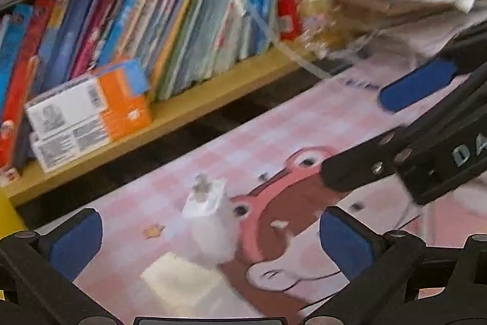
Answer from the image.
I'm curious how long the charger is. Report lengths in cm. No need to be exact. 7
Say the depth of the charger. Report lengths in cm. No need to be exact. 27
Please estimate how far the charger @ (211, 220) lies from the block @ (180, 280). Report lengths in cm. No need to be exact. 5
